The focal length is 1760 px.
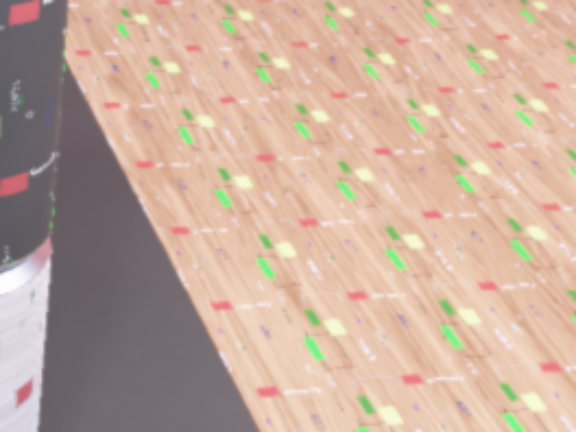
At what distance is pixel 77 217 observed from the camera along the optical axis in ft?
2.642

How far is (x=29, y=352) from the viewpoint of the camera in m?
0.577

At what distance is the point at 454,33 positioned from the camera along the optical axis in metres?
2.669

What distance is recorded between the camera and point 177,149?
2.245 meters

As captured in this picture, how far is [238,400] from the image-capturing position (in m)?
0.700

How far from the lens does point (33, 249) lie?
1.829ft
